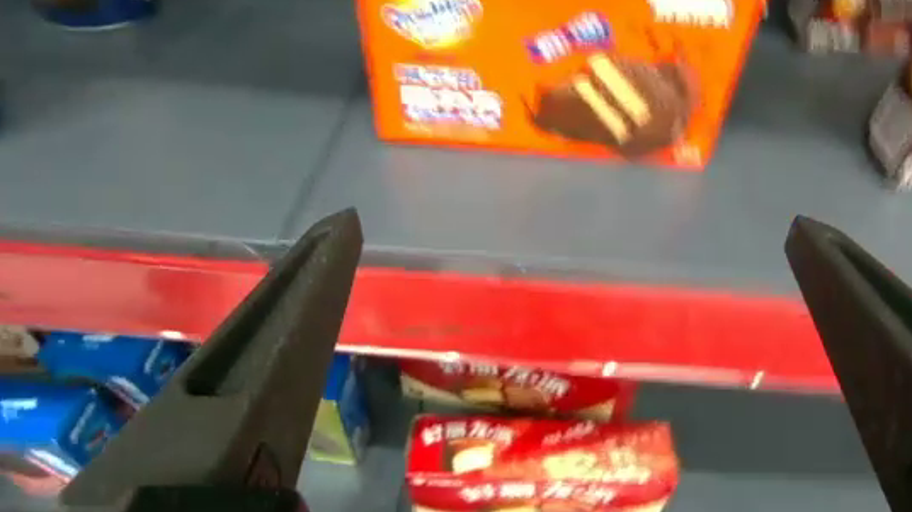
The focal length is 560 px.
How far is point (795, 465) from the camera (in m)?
0.597
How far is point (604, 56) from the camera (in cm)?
27.4
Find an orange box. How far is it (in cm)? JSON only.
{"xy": [558, 48], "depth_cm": 27.2}
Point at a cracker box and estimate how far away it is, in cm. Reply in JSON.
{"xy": [513, 473], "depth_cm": 49.3}
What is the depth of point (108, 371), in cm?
51.3
